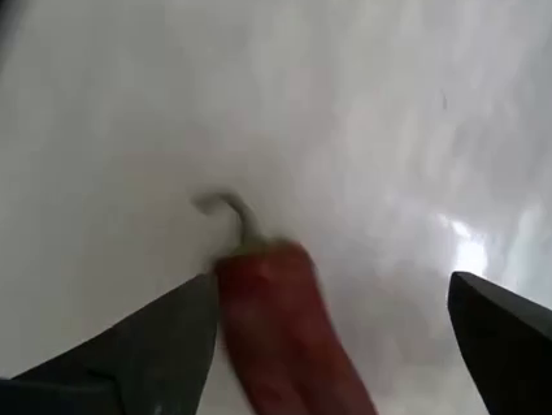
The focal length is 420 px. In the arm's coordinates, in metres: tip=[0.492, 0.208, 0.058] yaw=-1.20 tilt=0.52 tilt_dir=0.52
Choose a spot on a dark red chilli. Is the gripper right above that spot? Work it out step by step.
Dark red chilli: at (286, 333)
Going straight down, the gripper lands at: (333, 289)
Error right in the picture ≈ -0.015 m
Error up in the picture ≈ -0.014 m
Picture right, in the arm's axes = (cos(yaw), sin(yaw)) = (cos(-1.20), sin(-1.20)) = (0.362, -0.932)
Picture up, in the arm's axes = (-sin(yaw), cos(yaw)) = (0.932, 0.362)
Move = error right × picture right + error up × picture up = -0.015 × (0.362, -0.932) + (-0.014) × (0.932, 0.362) = (-0.018, 0.009) m
Target = tip + move = (0.492, 0.208) + (-0.018, 0.009) = (0.474, 0.217) m
Distance to move = √((-0.018)² + 0.009²) = 0.02012 m
Lined up (within 0.02 m)? 0.02012 ≥ 0.02, so no
